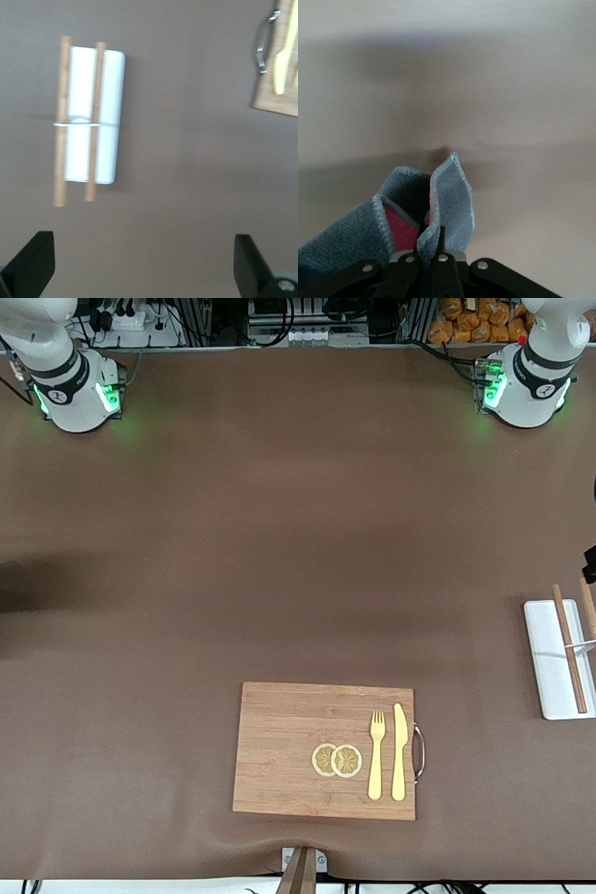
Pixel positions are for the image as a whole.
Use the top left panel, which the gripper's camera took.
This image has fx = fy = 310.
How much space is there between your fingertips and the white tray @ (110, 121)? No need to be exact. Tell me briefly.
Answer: I estimate 40 centimeters.
